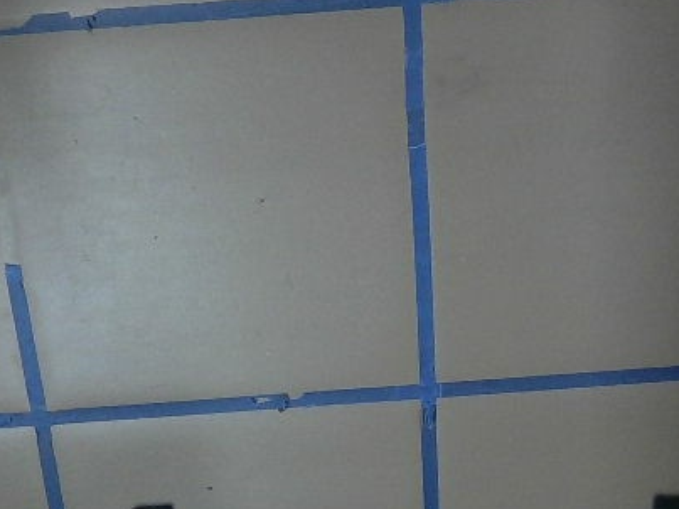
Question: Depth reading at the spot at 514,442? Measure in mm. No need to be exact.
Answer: 509 mm

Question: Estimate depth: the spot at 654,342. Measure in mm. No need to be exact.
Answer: 490 mm

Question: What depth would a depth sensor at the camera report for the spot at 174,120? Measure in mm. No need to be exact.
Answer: 453 mm

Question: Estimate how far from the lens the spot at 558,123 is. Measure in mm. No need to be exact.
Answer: 453 mm

